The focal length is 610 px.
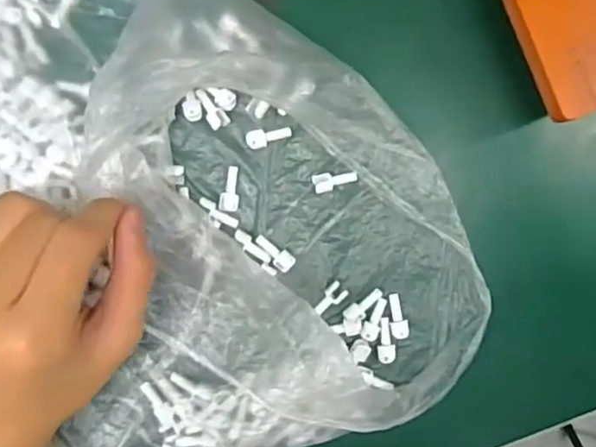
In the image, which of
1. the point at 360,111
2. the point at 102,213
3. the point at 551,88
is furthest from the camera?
the point at 360,111

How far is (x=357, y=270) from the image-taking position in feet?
1.087

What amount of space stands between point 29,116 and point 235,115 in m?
0.101

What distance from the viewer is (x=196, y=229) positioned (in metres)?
0.308

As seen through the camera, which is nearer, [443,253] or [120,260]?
[120,260]

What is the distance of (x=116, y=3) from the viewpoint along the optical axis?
1.003 ft

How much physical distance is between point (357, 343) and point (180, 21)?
7.57 inches

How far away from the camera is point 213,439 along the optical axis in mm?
322

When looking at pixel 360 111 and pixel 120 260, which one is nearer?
pixel 120 260

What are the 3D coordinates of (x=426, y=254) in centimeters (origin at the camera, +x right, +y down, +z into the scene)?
(7.1, 1.7, 33.2)

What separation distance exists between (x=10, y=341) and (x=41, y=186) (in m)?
0.106

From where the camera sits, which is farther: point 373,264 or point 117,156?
point 373,264

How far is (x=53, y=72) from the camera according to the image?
1.019ft

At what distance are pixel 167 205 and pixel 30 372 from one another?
0.329ft

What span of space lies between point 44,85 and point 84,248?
0.111m

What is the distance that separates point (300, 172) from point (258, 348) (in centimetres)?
9.4

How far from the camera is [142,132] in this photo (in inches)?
11.88

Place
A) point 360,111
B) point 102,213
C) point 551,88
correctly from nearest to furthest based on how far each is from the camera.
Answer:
point 102,213 → point 551,88 → point 360,111

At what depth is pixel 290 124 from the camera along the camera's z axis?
326 millimetres

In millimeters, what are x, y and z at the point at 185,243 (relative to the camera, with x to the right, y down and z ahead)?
(-56, 10, 308)

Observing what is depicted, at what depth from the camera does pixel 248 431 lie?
1.073 ft

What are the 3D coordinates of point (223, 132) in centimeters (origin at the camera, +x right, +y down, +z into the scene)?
(-3.9, -4.9, 32.3)

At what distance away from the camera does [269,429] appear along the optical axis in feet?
1.077
